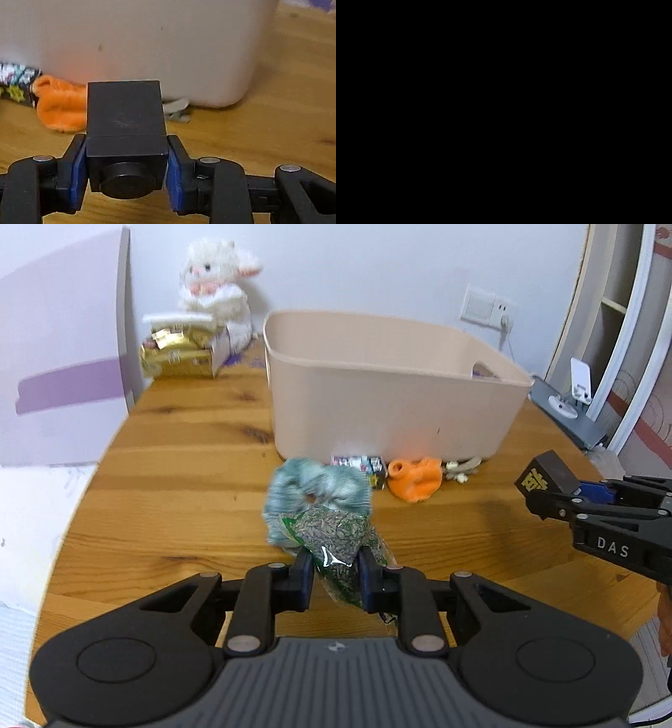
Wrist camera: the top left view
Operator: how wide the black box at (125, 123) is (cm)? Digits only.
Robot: 2.9
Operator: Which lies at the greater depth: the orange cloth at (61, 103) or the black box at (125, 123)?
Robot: orange cloth
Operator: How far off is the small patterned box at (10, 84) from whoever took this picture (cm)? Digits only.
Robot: 29.8
